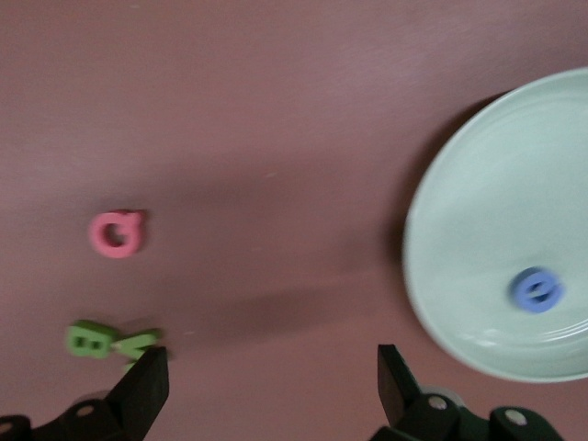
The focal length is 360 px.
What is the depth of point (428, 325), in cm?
22.9
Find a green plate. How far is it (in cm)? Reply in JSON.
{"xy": [478, 239], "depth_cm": 23.7}
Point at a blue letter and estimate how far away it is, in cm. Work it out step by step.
Location: (536, 289)
Opposite edges: (519, 274), (552, 307)
Span in the image = √((552 − 519)² + (307 − 274)²) = 47 px
Actual span ≈ 3.3 cm
Depth = focal length × actual span ÷ span in the image = 360 × 3.3 ÷ 47 = 25.3 cm
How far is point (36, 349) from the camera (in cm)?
27.2
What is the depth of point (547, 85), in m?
0.197
